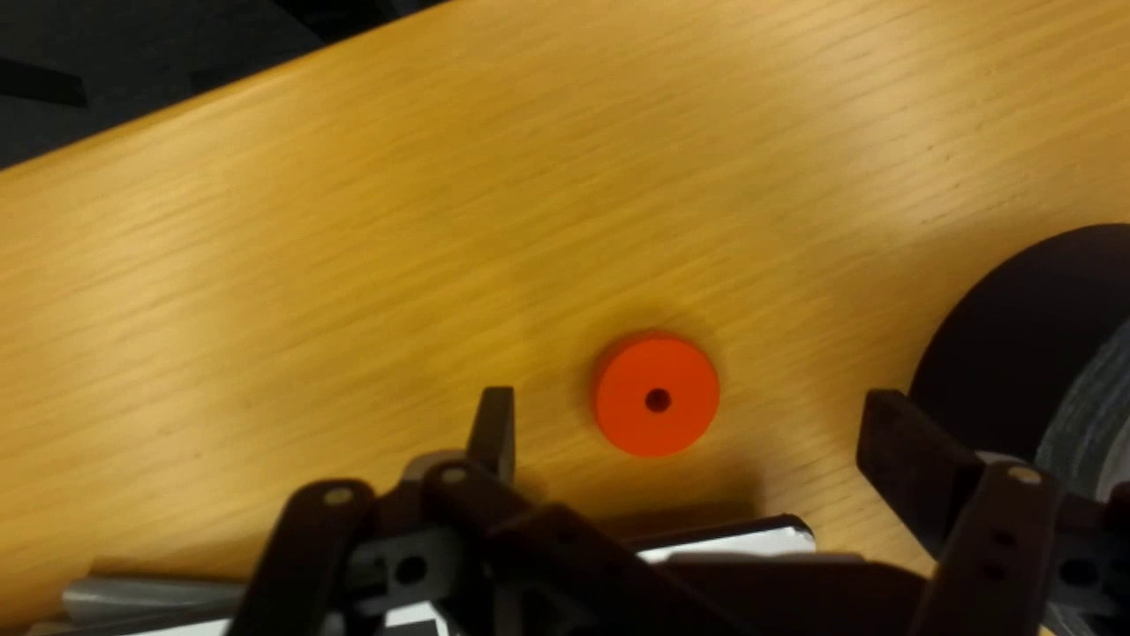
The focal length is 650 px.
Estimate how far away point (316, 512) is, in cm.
10.2
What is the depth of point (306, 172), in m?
0.167
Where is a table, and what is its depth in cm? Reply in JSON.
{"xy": [353, 266], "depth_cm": 17.3}
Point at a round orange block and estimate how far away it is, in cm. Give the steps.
Location: (638, 396)
Edge pixels: (591, 393), (719, 393)
Size in pixels = 719 - 591 = 128 px
Real size ~ 3.6 cm
Distance from the camera = focal length * real size / size in pixels = 650 * 3.6 / 128 = 18.3 cm
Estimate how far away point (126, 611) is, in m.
0.179
